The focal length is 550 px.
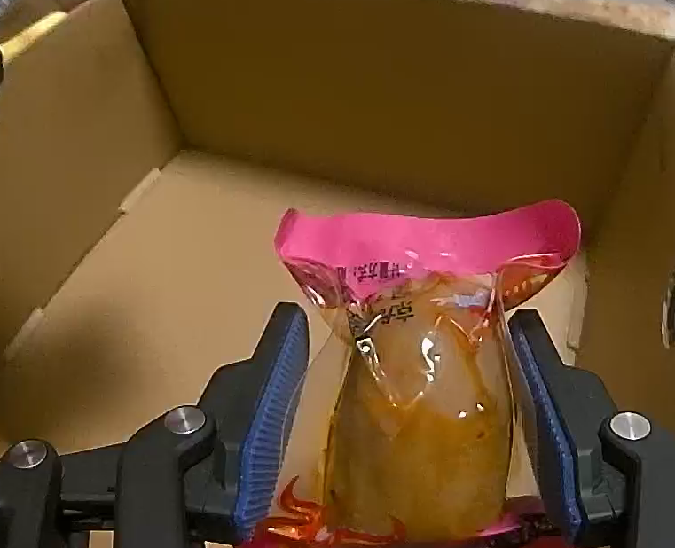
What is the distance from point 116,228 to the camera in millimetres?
319

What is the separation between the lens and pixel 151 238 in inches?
12.16

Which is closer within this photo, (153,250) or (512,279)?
(512,279)

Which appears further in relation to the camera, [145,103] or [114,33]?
[145,103]

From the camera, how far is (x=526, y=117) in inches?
8.99

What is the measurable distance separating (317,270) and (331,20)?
6.54 inches

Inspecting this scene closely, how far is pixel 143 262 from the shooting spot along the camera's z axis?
29.9cm

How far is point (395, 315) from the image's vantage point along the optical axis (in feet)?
0.349

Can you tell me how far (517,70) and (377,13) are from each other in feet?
0.223

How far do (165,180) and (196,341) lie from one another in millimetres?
126

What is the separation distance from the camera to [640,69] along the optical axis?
18.4 centimetres

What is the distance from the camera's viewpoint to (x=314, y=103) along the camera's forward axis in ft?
0.911

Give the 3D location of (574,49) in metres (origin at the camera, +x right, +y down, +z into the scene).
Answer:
(0.096, -0.090, 0.193)

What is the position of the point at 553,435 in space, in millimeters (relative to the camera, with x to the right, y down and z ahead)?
(33, 27, 79)

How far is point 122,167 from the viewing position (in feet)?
1.044

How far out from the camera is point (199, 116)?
1.071ft

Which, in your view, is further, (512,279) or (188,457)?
(512,279)

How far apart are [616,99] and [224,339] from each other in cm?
21.0

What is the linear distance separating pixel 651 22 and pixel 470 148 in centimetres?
98.1

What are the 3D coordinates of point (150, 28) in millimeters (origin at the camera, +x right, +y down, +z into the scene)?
(-117, -141, 291)

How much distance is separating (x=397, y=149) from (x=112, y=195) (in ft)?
0.583

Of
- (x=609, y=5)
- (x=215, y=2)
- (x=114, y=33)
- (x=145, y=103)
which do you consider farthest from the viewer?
(x=609, y=5)

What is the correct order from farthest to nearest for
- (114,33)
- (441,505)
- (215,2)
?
(114,33), (215,2), (441,505)
